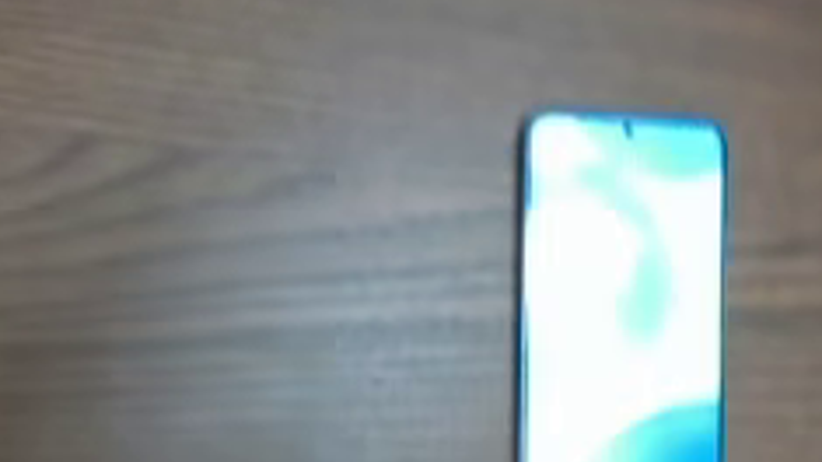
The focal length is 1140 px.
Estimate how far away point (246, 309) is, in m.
0.393
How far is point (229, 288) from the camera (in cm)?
39.2
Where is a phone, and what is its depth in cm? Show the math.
Pixel: (620, 421)
Edge pixels: (519, 335), (721, 337)
Size in the image = sqrt((721 - 519)**2 + (337 - 335)**2) = 202 px
True size ~ 7.5 cm
Depth = focal length * true size / size in the image = 1140 * 7.5 / 202 = 42.3 cm
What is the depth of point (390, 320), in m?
0.400
